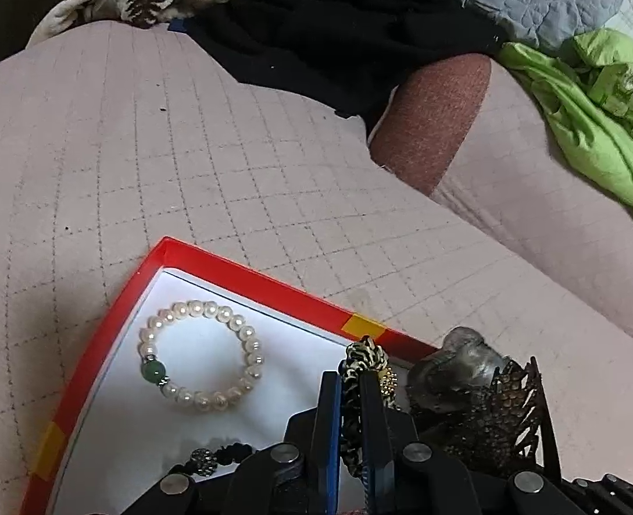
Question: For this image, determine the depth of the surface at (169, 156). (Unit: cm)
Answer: approximately 28.7 centimetres

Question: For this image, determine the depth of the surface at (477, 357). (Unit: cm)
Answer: approximately 17.7 centimetres

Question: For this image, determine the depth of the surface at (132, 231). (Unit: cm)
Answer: approximately 22.5 centimetres

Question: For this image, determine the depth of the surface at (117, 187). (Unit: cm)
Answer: approximately 24.4 centimetres

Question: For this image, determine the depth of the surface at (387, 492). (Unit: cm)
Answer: approximately 6.3 centimetres

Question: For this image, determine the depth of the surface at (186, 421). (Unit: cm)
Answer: approximately 15.6 centimetres

